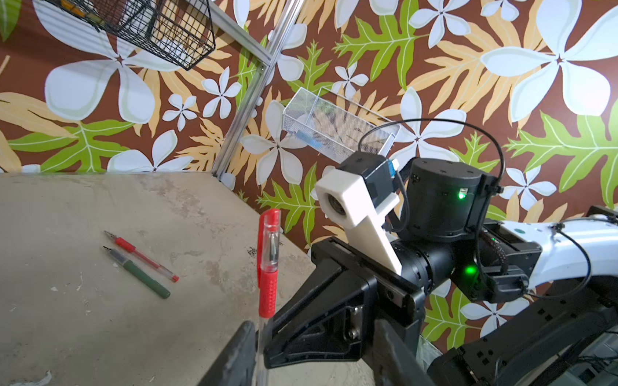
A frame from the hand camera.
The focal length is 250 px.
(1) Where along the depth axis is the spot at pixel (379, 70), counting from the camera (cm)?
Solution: About 66.7 centimeters
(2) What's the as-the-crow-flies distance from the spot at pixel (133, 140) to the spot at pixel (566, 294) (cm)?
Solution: About 83.4 centimeters
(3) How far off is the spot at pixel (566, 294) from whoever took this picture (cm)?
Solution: About 32.5 centimeters
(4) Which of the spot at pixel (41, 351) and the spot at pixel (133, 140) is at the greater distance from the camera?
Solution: The spot at pixel (133, 140)
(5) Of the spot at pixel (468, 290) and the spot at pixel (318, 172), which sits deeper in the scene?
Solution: The spot at pixel (318, 172)
